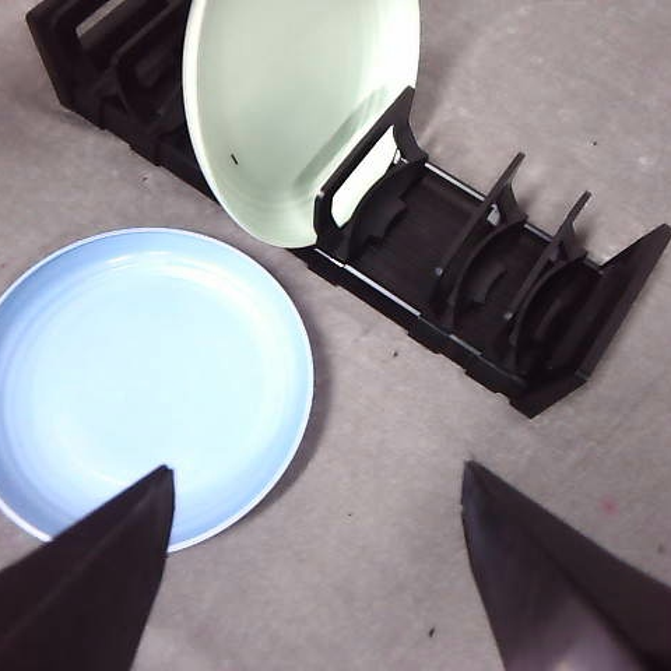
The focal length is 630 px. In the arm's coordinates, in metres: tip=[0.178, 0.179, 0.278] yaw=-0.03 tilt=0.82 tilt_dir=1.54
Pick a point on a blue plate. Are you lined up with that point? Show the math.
Blue plate: at (146, 348)
Going straight down, the gripper lands at: (311, 583)
Error right in the image ~ -0.106 m
Error up in the image ~ 0.135 m
Image right, in the arm's axes = (cos(yaw), sin(yaw)) = (cos(-0.03), sin(-0.03)) = (1.000, -0.030)
Image up, in the arm's axes = (-sin(yaw), cos(yaw)) = (0.030, 1.000)
Move = error right * image right + error up * image up = -0.106 * (1.000, -0.030) + 0.135 * (0.030, 1.000) = (-0.102, 0.138) m
Target = tip + move = (0.178, 0.179) + (-0.102, 0.138) = (0.076, 0.317) m
Distance to move = sqrt((-0.102)**2 + 0.138**2) = 0.172 m
Lined up (within 0.02 m)? 0.172 >= 0.02, so no
